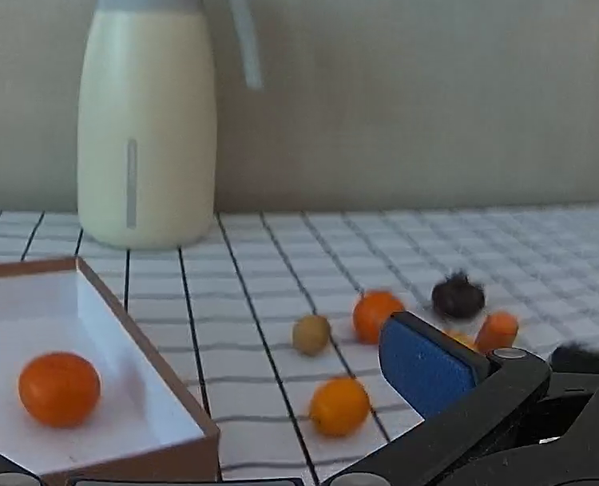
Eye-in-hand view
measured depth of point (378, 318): 16 inches.
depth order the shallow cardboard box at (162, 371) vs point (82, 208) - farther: Point (82, 208).
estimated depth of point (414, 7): 27 inches.
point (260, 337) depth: 17 inches.
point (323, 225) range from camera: 26 inches.
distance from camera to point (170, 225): 21 inches.
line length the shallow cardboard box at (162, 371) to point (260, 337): 5 inches.
